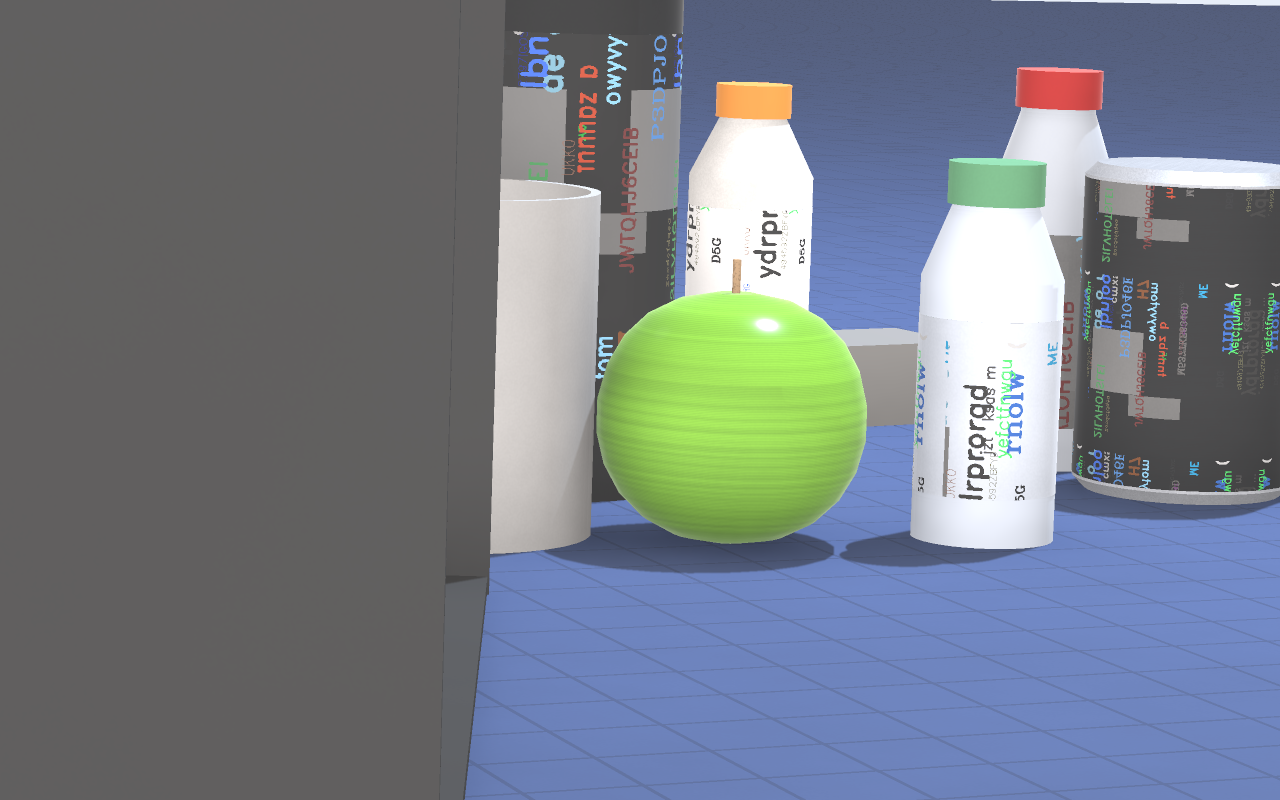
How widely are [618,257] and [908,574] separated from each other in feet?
0.551

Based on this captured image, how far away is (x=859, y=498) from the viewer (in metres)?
1.331

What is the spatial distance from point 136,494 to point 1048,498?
2.131 feet

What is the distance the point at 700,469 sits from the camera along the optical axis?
3.932 ft

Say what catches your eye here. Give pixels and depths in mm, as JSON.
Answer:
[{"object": "can", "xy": [1179, 331], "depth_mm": 1330}]

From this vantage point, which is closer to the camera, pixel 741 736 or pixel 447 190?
pixel 447 190

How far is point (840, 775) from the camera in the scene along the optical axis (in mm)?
925

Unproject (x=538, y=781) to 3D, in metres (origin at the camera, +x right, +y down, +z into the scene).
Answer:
(-0.023, 0.085, 0.909)

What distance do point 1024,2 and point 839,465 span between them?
533.1 centimetres

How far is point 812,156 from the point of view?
2891 mm

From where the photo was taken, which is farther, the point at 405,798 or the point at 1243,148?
the point at 1243,148

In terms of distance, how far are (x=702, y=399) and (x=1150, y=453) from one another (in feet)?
0.681

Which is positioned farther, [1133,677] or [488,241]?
[488,241]

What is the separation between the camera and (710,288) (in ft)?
5.249

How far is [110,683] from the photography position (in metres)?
0.637

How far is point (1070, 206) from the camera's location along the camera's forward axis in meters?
1.393

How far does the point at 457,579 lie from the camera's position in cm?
112.9

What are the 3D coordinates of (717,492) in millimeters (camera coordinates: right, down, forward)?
(23, 27, 1201)
